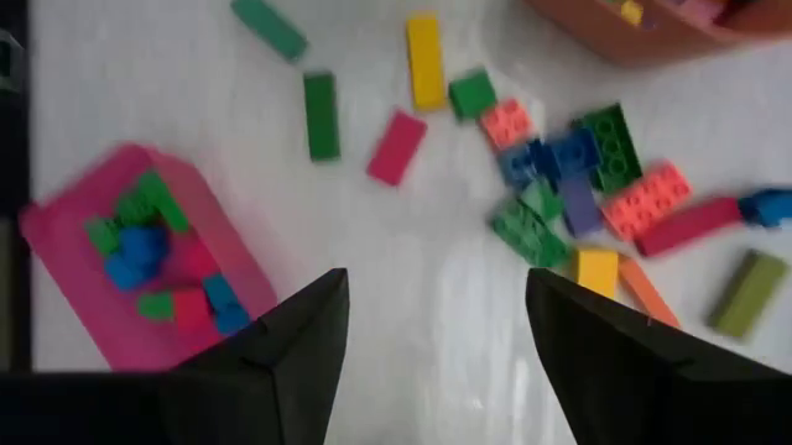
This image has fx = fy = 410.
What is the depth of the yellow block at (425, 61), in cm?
34.2
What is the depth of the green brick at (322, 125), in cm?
33.9
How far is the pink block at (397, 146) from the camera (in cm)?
34.4
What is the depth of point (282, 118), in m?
0.36
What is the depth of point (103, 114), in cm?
37.5
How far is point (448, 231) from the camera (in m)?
0.35
